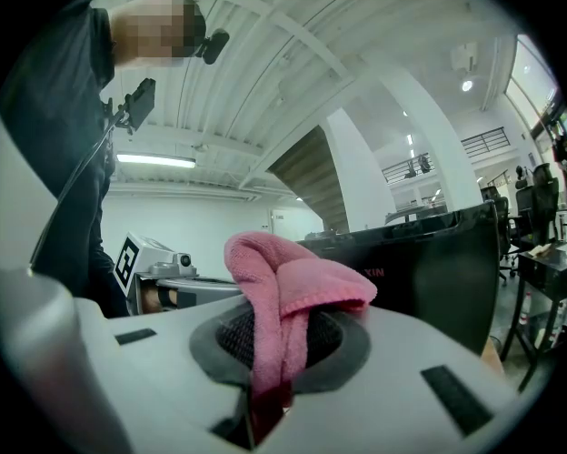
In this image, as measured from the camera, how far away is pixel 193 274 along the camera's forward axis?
199 mm

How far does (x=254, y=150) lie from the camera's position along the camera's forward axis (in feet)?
6.908

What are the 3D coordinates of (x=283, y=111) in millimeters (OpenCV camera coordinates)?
(13, -1535, 1496)

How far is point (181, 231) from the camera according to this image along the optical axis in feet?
8.389

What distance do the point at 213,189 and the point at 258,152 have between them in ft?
4.370

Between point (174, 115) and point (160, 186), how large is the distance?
156.8cm

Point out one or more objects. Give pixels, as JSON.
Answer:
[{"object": "cloth", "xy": [287, 295]}]

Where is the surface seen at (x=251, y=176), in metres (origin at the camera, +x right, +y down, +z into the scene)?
(-0.639, -1.011, 2.580)

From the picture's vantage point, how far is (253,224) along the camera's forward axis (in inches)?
145.78

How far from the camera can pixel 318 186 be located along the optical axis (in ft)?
8.640

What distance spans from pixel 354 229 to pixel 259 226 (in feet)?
9.458

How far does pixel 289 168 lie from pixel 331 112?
134.3cm

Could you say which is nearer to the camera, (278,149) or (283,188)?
(278,149)

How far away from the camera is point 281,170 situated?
2.579 metres

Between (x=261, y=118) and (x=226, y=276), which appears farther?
(x=226, y=276)

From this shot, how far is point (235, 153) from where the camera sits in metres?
1.973

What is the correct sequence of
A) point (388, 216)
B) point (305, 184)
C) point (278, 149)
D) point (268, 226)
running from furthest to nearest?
point (268, 226)
point (305, 184)
point (278, 149)
point (388, 216)

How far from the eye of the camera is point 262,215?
3.909 meters
